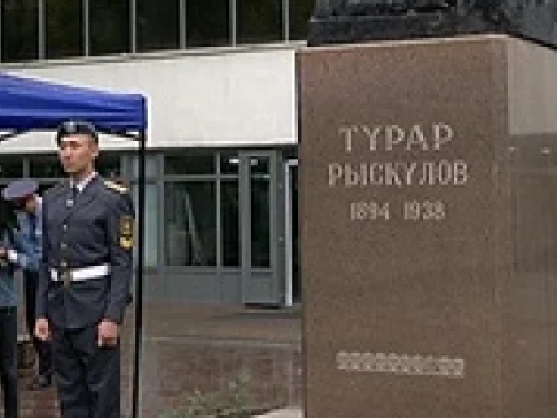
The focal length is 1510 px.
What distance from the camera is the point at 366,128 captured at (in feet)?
23.4

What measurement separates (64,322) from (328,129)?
5.39ft

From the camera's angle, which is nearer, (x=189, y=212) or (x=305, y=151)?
(x=305, y=151)

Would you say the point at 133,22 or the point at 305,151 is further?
the point at 133,22

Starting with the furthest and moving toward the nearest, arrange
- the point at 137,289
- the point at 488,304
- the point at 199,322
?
the point at 199,322 > the point at 137,289 > the point at 488,304

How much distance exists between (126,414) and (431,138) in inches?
223

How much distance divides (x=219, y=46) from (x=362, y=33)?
16.8 meters

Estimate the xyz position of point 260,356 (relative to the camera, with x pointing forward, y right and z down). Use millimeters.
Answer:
(16522, -191, 1600)

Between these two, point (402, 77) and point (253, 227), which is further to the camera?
point (253, 227)

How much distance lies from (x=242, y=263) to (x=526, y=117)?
1708 cm

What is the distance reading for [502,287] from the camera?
6.75 m

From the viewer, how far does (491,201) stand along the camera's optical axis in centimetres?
676

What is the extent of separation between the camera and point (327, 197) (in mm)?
7221

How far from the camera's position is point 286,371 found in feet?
49.2

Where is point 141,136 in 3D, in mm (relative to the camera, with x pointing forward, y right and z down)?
(9935, -900, -478)

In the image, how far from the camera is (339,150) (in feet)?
23.6

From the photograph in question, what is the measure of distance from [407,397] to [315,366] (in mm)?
502

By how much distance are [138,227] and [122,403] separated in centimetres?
352

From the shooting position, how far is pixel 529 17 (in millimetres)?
7090

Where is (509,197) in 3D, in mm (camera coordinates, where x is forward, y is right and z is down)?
(6765, 1034, -53)

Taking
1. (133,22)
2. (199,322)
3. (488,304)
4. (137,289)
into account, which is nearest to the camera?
(488,304)

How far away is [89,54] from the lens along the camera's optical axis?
25.5 metres

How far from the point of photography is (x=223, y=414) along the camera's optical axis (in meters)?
11.0
